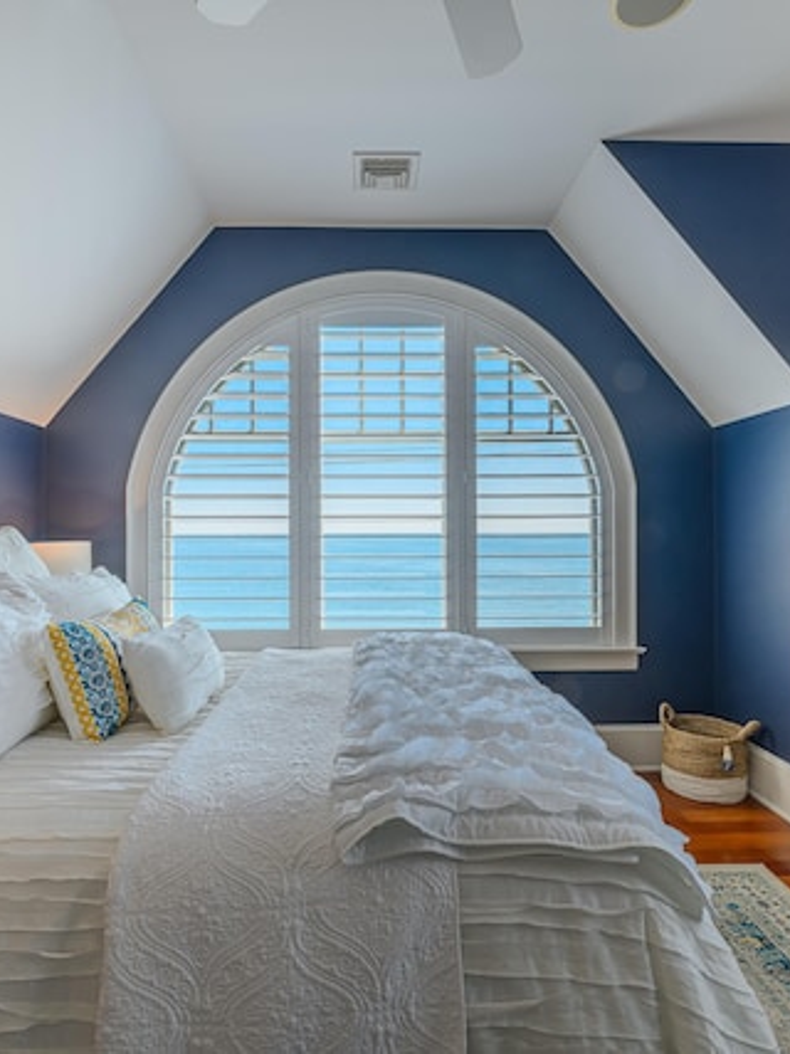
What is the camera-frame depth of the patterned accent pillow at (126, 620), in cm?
215.2
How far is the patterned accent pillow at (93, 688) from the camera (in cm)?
163.5
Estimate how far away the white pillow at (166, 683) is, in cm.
173.0
